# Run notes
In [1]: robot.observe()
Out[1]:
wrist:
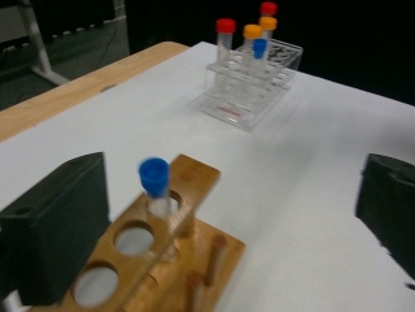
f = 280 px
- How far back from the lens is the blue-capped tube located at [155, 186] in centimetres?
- The camera is 15 centimeters from the blue-capped tube located at [155, 186].
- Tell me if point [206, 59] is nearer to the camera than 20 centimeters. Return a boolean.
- False
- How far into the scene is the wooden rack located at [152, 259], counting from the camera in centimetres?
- 15 centimeters.
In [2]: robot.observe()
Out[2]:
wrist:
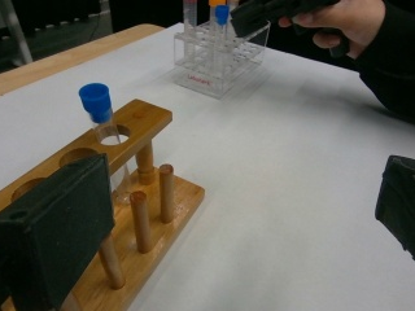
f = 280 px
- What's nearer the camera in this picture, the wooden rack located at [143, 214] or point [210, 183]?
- Should be the wooden rack located at [143, 214].
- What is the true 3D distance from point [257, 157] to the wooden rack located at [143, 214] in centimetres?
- About 17 centimeters.
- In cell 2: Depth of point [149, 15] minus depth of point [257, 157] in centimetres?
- The gap is 100 centimeters.
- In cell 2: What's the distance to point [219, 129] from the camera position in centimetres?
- 35 centimeters from the camera.
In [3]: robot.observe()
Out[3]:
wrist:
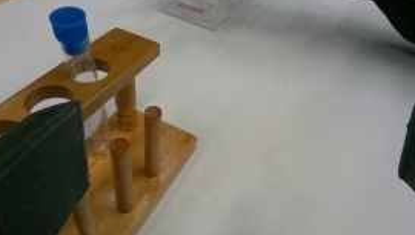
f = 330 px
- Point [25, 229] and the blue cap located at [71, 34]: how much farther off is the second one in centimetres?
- Approximately 9 centimeters.
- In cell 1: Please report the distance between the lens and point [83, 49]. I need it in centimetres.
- It's roughly 199 centimeters from the lens.
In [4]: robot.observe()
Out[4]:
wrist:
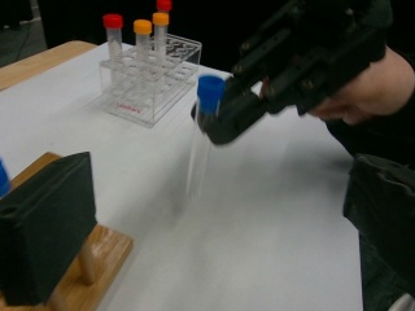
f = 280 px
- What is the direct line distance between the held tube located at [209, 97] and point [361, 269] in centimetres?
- Looks like 22 centimeters.
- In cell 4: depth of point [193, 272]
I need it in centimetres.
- About 24 centimeters from the camera.
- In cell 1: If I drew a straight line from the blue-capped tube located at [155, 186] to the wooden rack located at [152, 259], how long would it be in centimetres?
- Estimated: 4 centimeters.
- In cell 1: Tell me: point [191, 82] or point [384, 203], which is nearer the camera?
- Point [384, 203] is nearer the lens.
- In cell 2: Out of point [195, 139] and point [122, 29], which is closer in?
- Point [195, 139] is nearer.
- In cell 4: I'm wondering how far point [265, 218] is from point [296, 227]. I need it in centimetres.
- About 3 centimeters apart.
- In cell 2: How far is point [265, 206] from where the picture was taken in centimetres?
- I'd estimate 26 centimeters.
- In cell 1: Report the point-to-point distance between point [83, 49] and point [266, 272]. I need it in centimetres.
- They're about 215 centimeters apart.
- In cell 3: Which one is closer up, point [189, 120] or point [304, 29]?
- Should be point [189, 120].
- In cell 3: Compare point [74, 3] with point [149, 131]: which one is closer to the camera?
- Point [149, 131] is closer.
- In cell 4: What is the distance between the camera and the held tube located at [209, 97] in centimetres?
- Approximately 17 centimeters.
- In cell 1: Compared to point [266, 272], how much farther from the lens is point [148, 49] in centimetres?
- About 38 centimeters further away.
